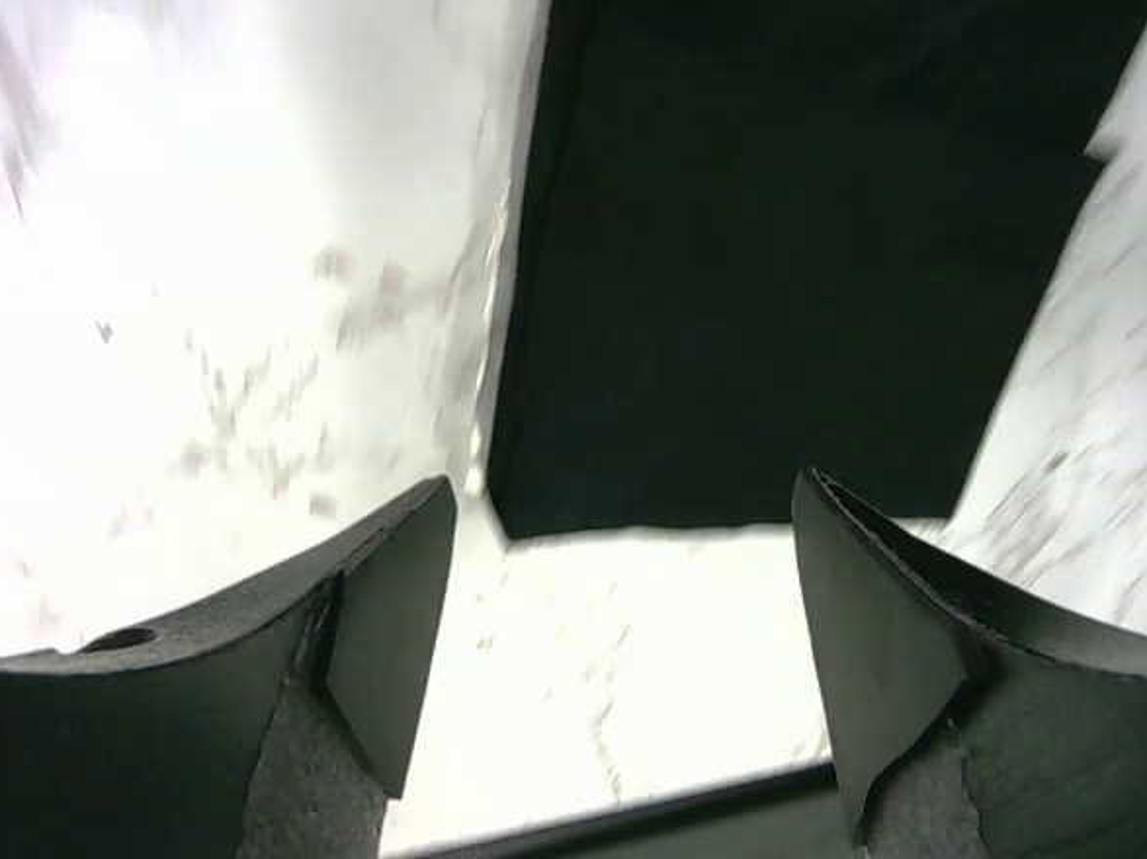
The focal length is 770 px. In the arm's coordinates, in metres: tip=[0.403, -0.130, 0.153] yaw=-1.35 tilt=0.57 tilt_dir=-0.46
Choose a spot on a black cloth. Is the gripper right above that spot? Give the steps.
Black cloth: pixel (809, 176)
Spot straight below the gripper: (472, 286)
Gap right in the picture ≈ 0.131 m
Gap up in the picture ≈ 0.029 m
Picture right, in the arm's axes = (cos(yaw), sin(yaw)) = (cos(-1.35), sin(-1.35)) = (0.219, -0.976)
Picture up, in the arm's axes = (-sin(yaw), cos(yaw)) = (0.976, 0.219)
Move = gap right * picture right + gap up * picture up = 0.131 * (0.219, -0.976) + 0.029 * (0.976, 0.219) = (0.057, -0.122) m
New position = tip + move = (0.403, -0.130) + (0.057, -0.122) = (0.460, -0.252) m
Length of the move = sqrt(0.057^2 + (-0.122)^2) = 0.135 m
Lined up (within 0.02 m)? 0.135 >= 0.02, so no
